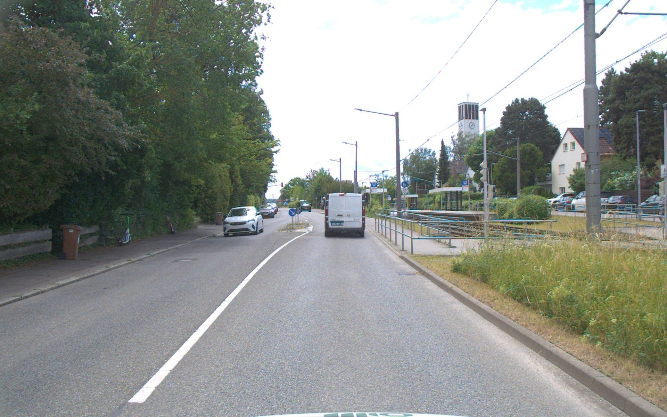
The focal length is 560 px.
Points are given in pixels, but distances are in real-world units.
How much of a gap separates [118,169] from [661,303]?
16.5m

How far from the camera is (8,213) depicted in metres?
13.4

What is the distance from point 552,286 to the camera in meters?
7.39

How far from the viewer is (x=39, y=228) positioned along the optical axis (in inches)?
619

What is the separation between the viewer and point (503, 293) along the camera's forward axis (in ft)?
28.2

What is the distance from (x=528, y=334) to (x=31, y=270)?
37.9 ft

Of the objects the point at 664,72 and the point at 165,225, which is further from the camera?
the point at 664,72

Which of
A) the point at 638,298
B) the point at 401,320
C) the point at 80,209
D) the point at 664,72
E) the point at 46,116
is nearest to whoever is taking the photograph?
the point at 638,298

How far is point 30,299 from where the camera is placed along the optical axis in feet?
31.5

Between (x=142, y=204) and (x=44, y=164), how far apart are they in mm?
11529

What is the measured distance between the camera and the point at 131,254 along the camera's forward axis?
1746 centimetres

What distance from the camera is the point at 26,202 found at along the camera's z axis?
45.9ft

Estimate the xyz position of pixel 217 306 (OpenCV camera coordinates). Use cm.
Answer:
(-180, 144, 837)

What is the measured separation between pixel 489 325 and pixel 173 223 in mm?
26084

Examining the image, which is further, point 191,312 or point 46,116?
point 46,116

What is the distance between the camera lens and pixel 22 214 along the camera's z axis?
14.9m

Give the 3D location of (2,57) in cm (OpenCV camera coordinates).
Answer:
(-734, -306, 1223)

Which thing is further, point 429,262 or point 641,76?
point 641,76

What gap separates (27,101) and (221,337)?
29.2 ft

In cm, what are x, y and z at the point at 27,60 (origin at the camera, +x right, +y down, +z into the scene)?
(-683, -301, 1228)

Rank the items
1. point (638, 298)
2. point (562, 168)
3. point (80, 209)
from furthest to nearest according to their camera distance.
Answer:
point (562, 168) → point (80, 209) → point (638, 298)

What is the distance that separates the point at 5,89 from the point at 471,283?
11.3 m

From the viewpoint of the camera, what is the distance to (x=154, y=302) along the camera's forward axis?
883cm
